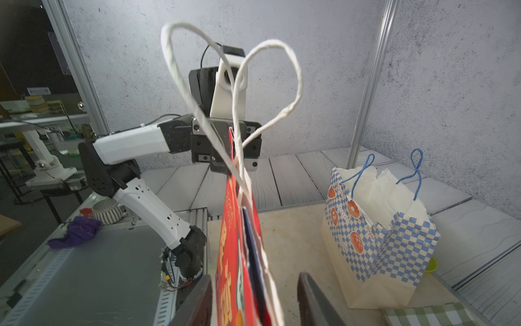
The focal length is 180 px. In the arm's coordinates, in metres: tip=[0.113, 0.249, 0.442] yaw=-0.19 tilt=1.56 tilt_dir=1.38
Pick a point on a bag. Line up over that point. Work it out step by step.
Bag: at (380, 234)
Spot straight below the gripper: (258, 277)
Gap right in the image ≈ 0.254 m
Gap up in the image ≈ 0.219 m
Image right, in the arm's axes = (cos(yaw), sin(yaw)) = (cos(-0.19), sin(-0.19)) = (0.982, -0.189)
Image up, in the arm's axes = (-sin(yaw), cos(yaw)) = (0.189, 0.982)
Move = gap right × image right + gap up × image up = 0.254 × (0.982, -0.189) + 0.219 × (0.189, 0.982) = (0.291, 0.167) m
Goal = tip + move = (0.113, 0.249) + (0.291, 0.167) = (0.404, 0.416) m
Distance to move = √(0.291² + 0.167²) = 0.336 m
Lined up before the move (within 0.02 m)? 0.336 ≥ 0.02, so no
